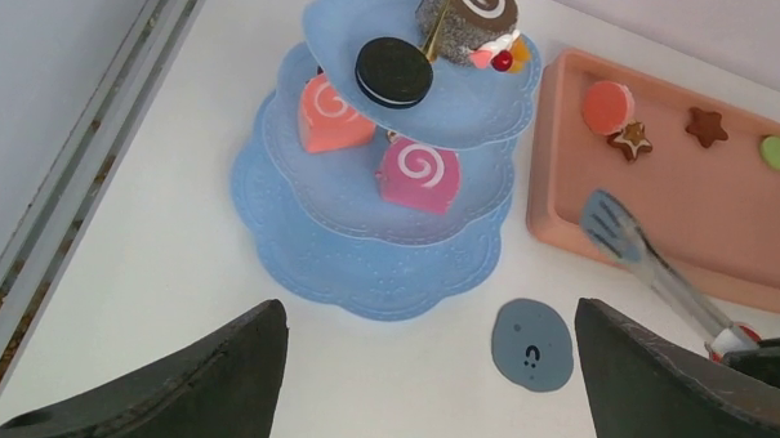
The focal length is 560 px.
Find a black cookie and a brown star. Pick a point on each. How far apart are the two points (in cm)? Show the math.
Black cookie: at (395, 75), depth ≈ 32.5 cm
Brown star: at (705, 128), depth ≈ 64.7 cm
Offset in the image plane ≈ 34.2 cm
Depth offset = 64.7 − 32.5 = 32.2 cm
Total distance = √(offset in the image plane² + depth offset²) = √(34.2² + 32.2²) = 47.0 cm
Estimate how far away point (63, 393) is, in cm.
41.6
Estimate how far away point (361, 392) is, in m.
0.47
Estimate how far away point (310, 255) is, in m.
0.49
